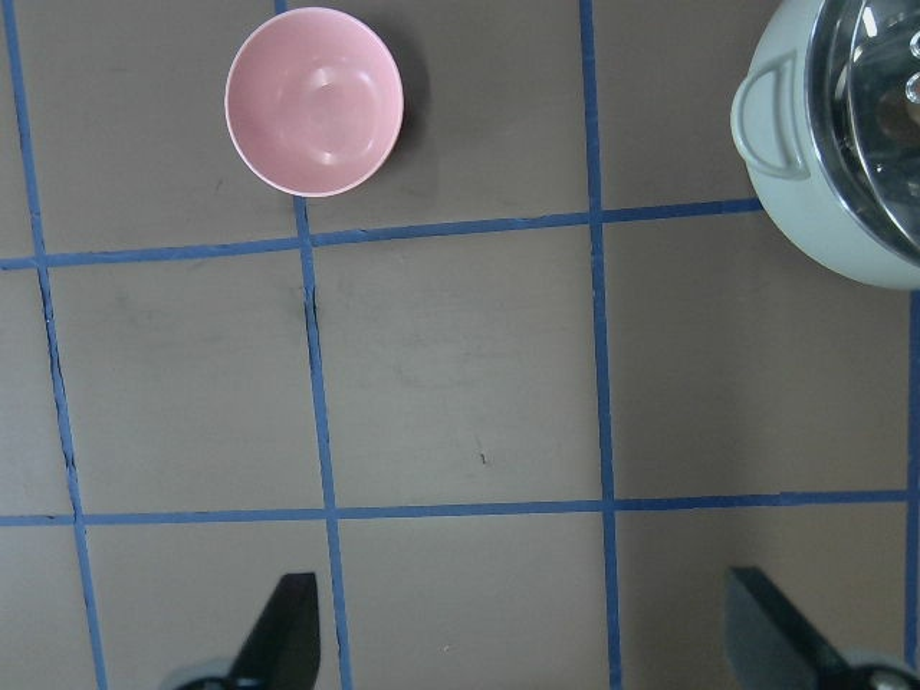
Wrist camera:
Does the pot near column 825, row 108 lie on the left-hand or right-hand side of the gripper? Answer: Right.
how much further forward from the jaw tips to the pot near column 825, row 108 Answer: That'd be 9.4in.
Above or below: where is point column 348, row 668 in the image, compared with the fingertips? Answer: Point column 348, row 668 appears below the fingertips in the image.
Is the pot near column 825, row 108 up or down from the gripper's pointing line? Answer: Move up.
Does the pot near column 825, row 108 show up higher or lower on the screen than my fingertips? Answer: In the photo, the pot near column 825, row 108 appears higher than the fingertips.
